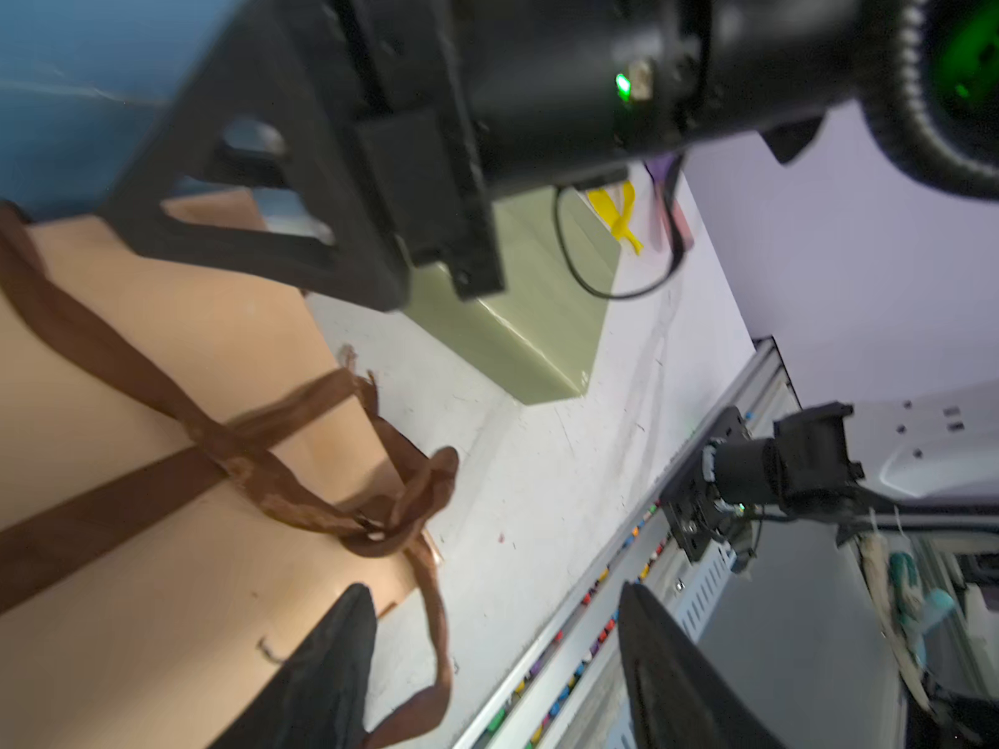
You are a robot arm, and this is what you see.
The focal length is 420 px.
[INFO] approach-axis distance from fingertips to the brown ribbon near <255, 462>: 2.0 inches.
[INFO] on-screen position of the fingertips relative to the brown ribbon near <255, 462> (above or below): Below.
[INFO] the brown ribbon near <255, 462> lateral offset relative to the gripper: Left 3.3 inches.
